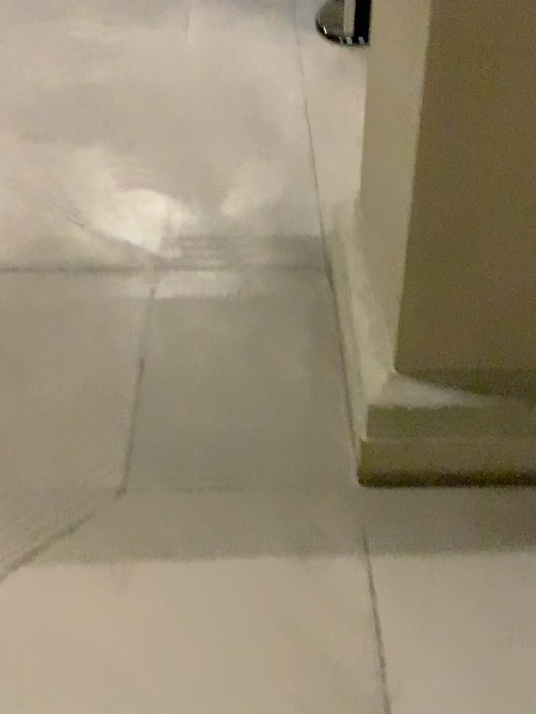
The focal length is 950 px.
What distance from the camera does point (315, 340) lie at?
2.37 metres

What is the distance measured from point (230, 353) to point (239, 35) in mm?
2276

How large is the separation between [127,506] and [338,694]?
0.60 meters

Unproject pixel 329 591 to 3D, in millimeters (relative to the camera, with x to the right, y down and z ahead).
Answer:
(113, 430, 1756)

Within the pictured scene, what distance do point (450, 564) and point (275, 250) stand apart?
3.92 feet

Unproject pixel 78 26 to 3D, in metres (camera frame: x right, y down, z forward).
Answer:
(-0.85, -1.49, 4.27)

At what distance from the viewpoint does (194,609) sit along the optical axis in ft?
5.66

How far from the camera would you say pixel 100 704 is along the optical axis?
1.58 metres

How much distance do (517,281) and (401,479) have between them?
0.49 m

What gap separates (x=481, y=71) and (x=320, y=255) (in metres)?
1.25

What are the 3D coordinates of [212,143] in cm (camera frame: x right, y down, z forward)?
(-19, -74, 328)

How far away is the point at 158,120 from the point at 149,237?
2.74 feet

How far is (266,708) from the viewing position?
1.57 m

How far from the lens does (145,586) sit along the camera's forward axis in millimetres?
1763

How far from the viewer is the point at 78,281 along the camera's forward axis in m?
2.58

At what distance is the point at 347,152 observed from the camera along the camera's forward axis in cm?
328

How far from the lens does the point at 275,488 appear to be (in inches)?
78.6

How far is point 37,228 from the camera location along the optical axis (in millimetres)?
2808
